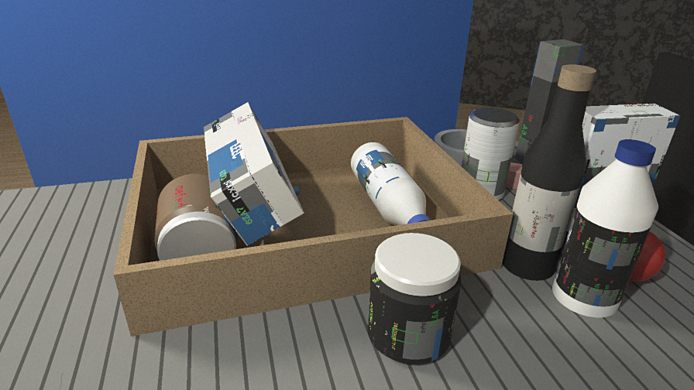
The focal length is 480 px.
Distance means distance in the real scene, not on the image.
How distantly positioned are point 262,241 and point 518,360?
0.316 m

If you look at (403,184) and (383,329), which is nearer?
(383,329)

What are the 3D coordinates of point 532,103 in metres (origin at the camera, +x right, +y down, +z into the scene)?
(0.292, -0.144, 0.759)

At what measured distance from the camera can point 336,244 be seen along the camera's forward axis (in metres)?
0.475

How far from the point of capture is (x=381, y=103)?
3.738 feet

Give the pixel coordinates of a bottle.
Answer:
[389, 185]

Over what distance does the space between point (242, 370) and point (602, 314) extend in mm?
360

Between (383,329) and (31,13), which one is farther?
(31,13)

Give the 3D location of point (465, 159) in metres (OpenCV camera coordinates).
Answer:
(0.167, -0.049, 0.677)

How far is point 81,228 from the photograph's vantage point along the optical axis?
24.14 inches

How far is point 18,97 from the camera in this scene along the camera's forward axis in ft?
3.076

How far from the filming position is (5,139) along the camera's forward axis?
2.399 m

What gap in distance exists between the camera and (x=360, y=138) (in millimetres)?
755

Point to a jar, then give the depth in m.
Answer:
[413, 297], 0.397 m

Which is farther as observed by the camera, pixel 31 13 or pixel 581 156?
pixel 31 13

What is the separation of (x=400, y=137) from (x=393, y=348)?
0.417 meters

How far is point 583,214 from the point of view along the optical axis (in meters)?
0.463

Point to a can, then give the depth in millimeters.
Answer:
(490, 148), 642 millimeters

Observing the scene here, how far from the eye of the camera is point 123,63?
3.134 ft

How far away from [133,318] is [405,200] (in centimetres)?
32.1

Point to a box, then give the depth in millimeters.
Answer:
(248, 176), 475 millimeters
